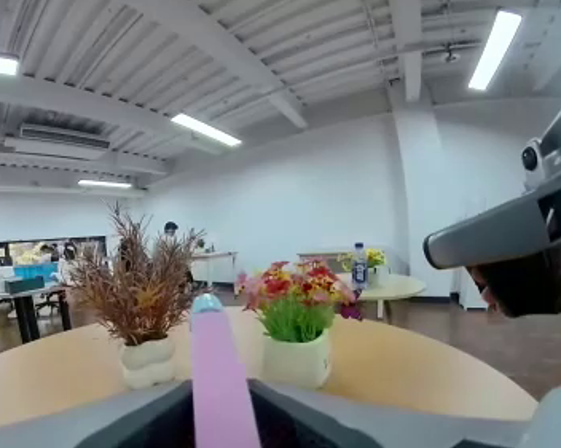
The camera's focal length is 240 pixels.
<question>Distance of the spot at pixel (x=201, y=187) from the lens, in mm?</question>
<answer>The depth is 5233 mm.</answer>
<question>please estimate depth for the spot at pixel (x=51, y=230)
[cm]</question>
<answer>378.0 cm from the camera.</answer>
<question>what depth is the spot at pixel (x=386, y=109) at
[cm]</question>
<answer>Roughly 404.8 cm.</answer>
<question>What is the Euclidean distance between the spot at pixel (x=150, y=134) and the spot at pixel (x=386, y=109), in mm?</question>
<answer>Estimated: 4293 mm.</answer>
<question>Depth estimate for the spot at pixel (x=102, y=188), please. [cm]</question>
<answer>About 490.7 cm.</answer>
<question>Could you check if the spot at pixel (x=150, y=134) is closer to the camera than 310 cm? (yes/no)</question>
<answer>no</answer>
